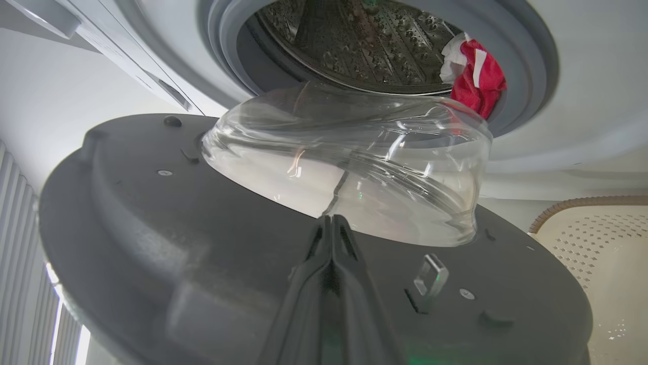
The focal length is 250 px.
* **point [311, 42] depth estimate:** 39.4 cm
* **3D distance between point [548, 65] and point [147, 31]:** 28.9 cm
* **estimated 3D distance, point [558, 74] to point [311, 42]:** 34.1 cm
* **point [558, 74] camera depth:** 13.9 cm
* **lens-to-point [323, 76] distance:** 38.5 cm
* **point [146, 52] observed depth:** 23.2 cm
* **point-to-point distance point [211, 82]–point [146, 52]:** 7.4 cm
